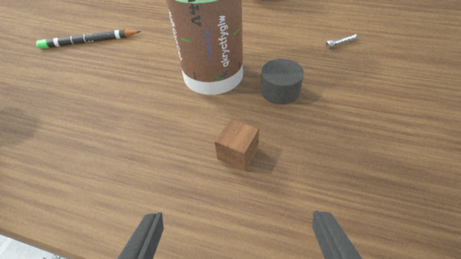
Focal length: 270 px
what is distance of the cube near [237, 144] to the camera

About 0.184 m from the camera.

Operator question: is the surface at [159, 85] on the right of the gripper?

no

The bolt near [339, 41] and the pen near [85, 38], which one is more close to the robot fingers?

The answer is the bolt.

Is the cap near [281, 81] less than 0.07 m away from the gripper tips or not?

no

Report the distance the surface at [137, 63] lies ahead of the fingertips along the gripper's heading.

Approximately 0.203 m.

